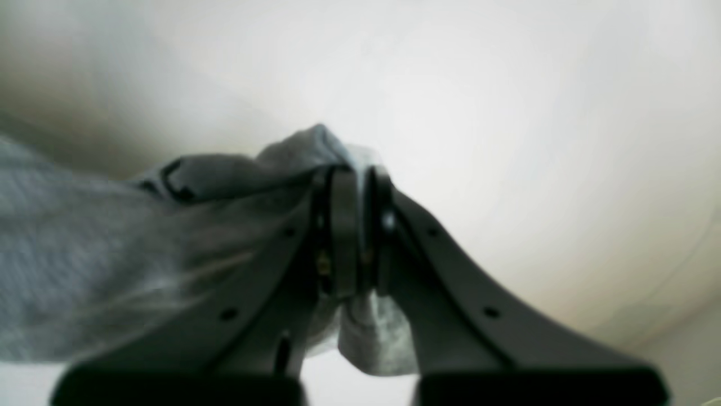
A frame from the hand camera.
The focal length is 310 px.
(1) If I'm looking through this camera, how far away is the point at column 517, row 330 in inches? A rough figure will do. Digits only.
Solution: 2
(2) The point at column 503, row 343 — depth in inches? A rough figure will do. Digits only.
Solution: 2
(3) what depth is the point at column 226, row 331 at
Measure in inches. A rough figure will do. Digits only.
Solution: 2
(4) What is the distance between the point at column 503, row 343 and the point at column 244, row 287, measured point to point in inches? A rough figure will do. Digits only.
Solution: 2
